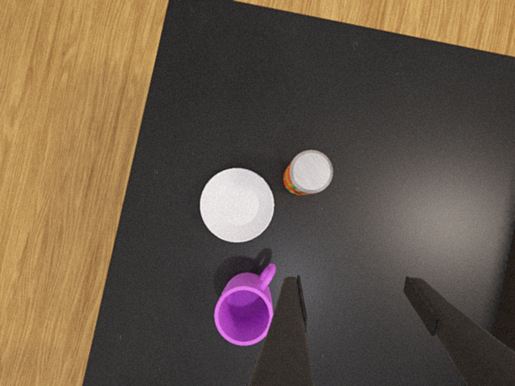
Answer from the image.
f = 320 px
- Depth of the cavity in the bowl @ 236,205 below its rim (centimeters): 2.7
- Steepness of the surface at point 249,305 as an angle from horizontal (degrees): 0
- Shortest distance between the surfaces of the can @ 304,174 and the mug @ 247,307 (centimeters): 11.0
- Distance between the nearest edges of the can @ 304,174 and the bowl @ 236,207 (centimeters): 2.5
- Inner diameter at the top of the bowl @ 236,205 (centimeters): 11.0
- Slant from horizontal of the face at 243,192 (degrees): 0
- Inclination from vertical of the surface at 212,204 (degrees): 43
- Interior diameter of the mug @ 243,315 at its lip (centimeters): 6.9
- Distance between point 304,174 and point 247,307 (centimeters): 25.4
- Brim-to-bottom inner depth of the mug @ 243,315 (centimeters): 8.6
